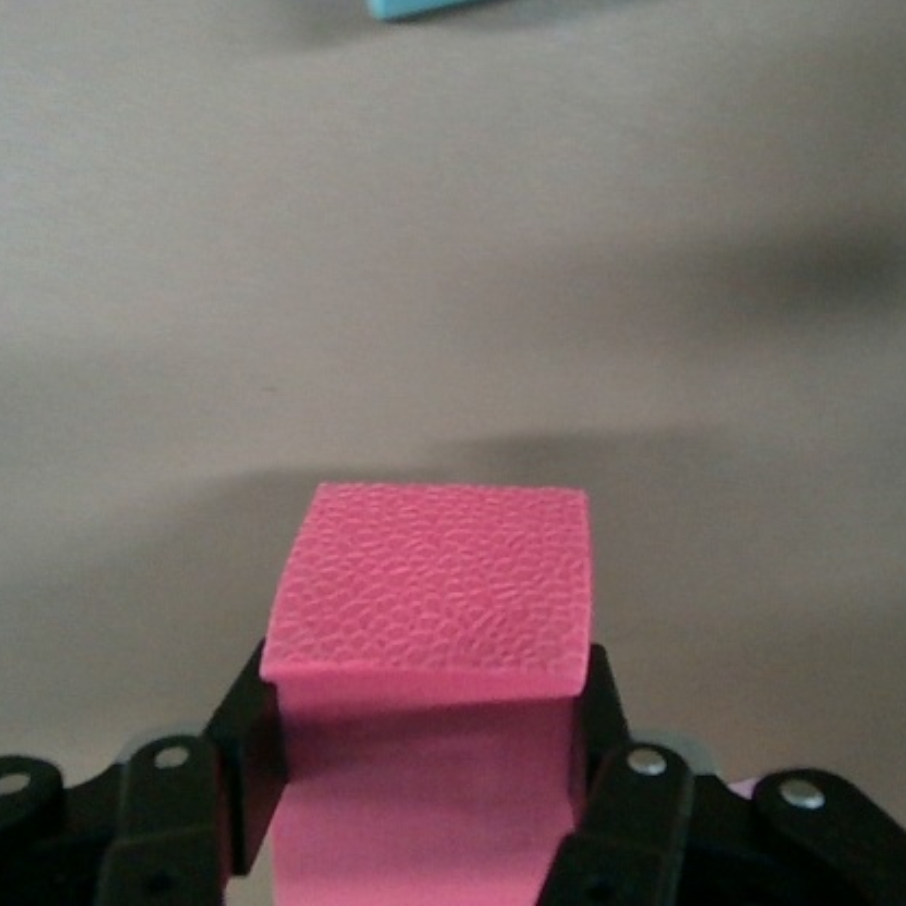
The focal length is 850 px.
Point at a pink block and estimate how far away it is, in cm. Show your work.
Location: (430, 623)
Endpoints: (279, 695), (576, 695)
Span in the image = 576 - 279 = 297 px
Physical span ≈ 5.0 cm
Distance from the camera = focal length × physical span / span in the image = 850 × 5.0 / 297 = 14.3 cm
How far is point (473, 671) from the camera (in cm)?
14.0
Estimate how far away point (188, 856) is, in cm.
8.7
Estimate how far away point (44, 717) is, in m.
0.258
